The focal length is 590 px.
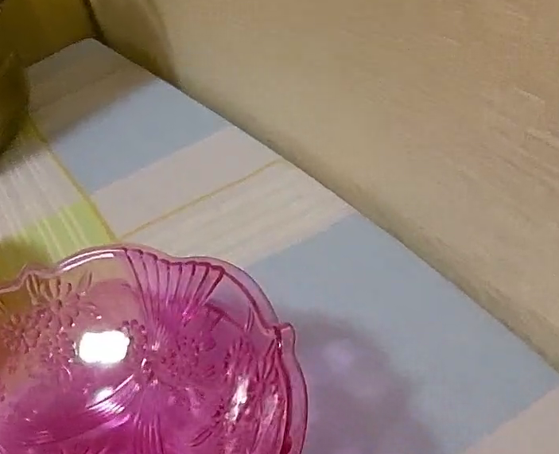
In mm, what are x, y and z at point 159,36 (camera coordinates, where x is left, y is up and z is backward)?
(107, 181, -528)

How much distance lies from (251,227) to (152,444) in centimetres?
16.9

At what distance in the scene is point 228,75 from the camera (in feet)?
1.41

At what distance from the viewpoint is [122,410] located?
0.674ft

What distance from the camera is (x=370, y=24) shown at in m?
0.25

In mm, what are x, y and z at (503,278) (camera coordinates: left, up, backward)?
(-100, -19, -252)

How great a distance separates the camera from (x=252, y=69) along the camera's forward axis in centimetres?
39.0

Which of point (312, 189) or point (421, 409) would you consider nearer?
point (421, 409)

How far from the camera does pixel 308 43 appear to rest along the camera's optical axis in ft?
1.01

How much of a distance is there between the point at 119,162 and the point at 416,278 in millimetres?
254

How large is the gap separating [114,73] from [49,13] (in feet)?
0.62

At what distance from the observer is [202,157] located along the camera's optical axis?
1.368ft

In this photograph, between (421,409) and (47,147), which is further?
(47,147)

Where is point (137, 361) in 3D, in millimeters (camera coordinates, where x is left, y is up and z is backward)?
(52, -49, -210)

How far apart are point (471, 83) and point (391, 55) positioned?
0.05m

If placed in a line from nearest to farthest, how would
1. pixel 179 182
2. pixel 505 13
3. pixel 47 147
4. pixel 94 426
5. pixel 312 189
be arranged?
pixel 505 13 → pixel 94 426 → pixel 312 189 → pixel 179 182 → pixel 47 147

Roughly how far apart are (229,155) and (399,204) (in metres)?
0.15

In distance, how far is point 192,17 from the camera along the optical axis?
43.9 cm

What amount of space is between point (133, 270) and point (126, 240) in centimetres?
14.6

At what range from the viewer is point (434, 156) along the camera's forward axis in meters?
0.26

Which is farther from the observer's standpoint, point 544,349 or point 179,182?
point 179,182

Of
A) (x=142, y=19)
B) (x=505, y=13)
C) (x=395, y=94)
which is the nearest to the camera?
(x=505, y=13)

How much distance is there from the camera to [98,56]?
0.65 meters
